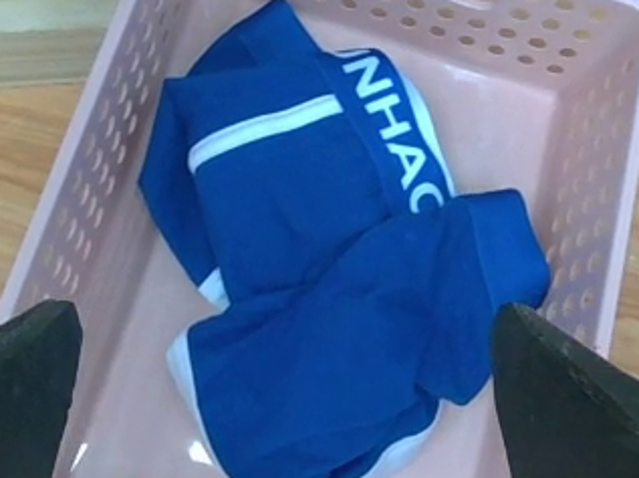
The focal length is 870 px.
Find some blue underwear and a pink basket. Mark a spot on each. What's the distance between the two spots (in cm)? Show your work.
Blue underwear: at (337, 269), depth ~ 34.7 cm
Pink basket: at (77, 196), depth ~ 32.7 cm
Difference in the image plane ~ 10.3 cm
Depth difference = 34.7 - 32.7 = 2.0 cm
Straight-line distance = sqrt(difference in the image plane**2 + depth difference**2) = sqrt(10.3**2 + 2.0**2) = 10.5 cm
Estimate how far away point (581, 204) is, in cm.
36.7
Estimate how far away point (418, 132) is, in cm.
37.0
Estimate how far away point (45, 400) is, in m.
0.13
